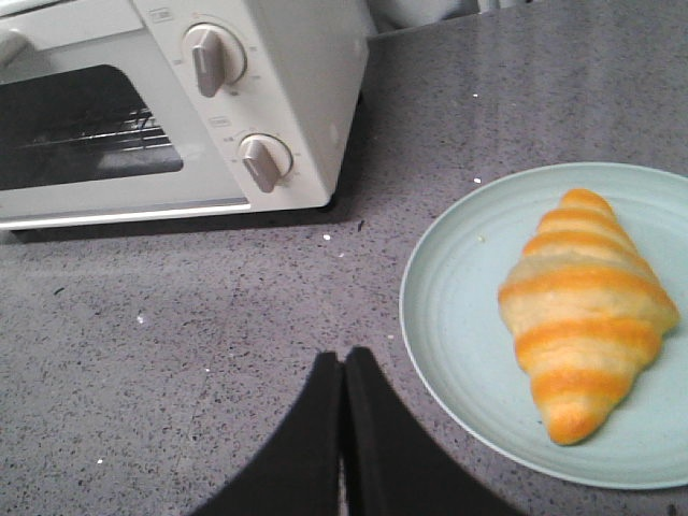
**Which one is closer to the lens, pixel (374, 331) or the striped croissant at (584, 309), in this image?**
The closer one is the striped croissant at (584, 309).

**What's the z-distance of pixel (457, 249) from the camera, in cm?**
34.7 cm, roughly.

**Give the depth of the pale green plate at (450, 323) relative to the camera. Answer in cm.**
31.7 cm or so.

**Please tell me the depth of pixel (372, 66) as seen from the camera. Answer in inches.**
Estimated at 21.9 in.

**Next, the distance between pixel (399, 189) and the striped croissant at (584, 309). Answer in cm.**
That's roughly 19.3 cm.

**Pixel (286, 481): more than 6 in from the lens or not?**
No

